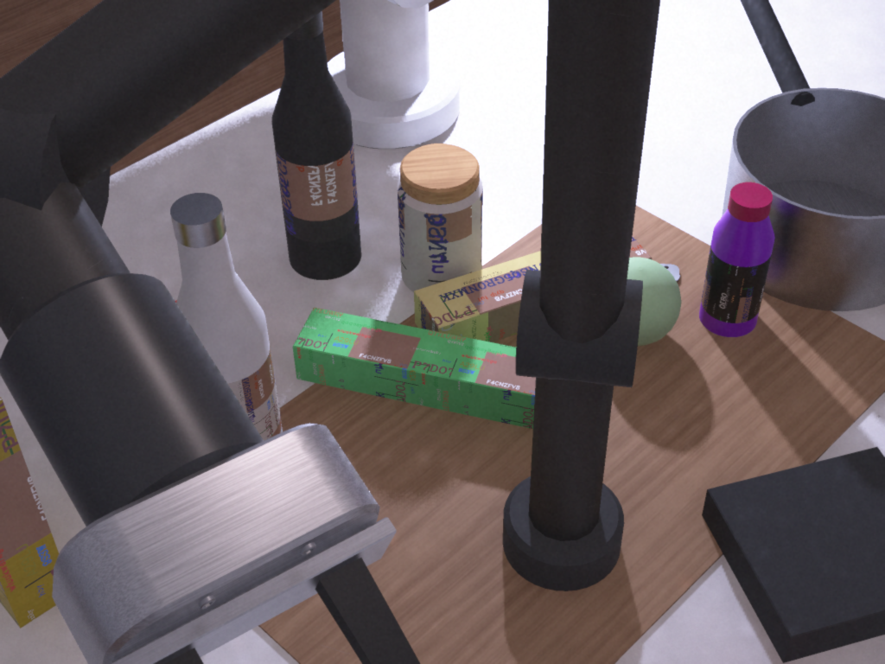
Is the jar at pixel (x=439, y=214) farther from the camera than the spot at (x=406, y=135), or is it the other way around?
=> The spot at (x=406, y=135)
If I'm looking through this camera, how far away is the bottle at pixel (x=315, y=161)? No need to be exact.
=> 972 mm
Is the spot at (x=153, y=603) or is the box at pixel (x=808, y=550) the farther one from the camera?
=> The box at pixel (x=808, y=550)
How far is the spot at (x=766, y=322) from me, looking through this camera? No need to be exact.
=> 1009 mm
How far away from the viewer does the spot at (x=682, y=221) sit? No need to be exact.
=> 1102 mm
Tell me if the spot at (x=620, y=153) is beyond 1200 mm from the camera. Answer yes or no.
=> No
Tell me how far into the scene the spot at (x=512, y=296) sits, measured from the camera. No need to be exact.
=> 983 mm
